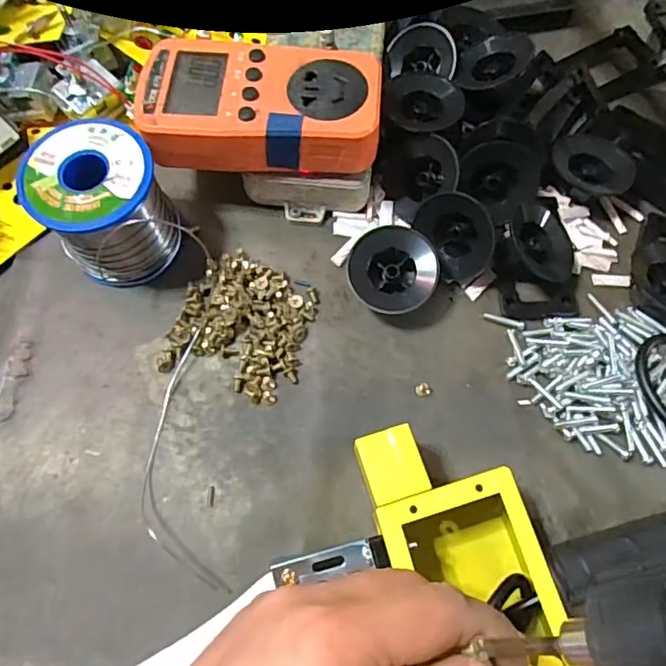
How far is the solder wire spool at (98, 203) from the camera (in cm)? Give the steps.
Edge pixels: (44, 134), (171, 264)
Actual span ≈ 9.9 cm
Apparent span = √((171 − 44)² + (264 − 134)²) = 182 px
Focal length ≈ 550 px
Distance from the camera = focal length × actual span / apparent span = 550 × 9.9 / 182 = 29.9 cm
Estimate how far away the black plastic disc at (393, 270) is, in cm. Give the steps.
Edge pixels: (346, 270), (440, 270)
Actual span ≈ 5.3 cm
Apparent span = 440 − 346 = 94 px
Distance from the camera = focal length × actual span / apparent span = 550 × 5.3 / 94 = 31.0 cm
